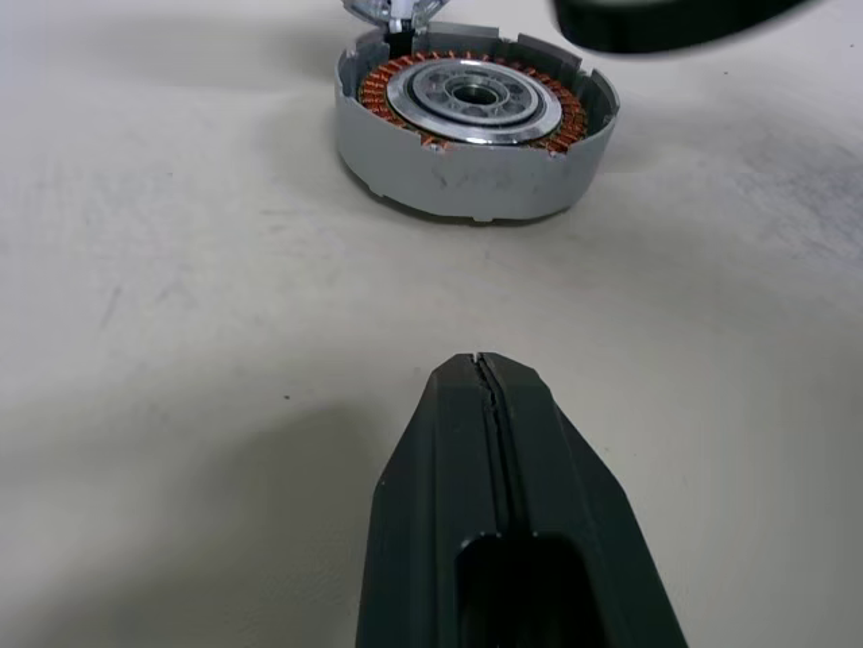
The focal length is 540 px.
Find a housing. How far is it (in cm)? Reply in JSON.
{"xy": [459, 181], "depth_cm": 15.8}
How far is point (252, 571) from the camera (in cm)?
10.0
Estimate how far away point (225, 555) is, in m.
0.101
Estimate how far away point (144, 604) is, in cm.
9.5
